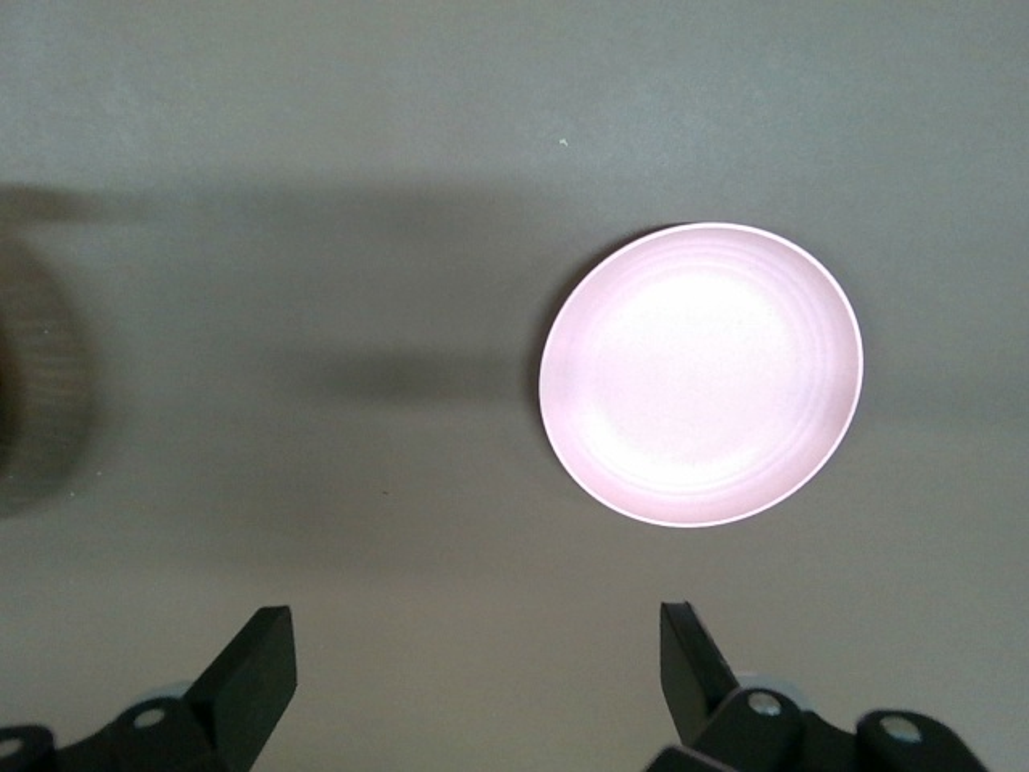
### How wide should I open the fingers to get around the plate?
The real-world width of the plate is close to 7.7 inches.

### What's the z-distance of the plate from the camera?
Relative to the camera, the plate sits at a depth of 15.5 inches.

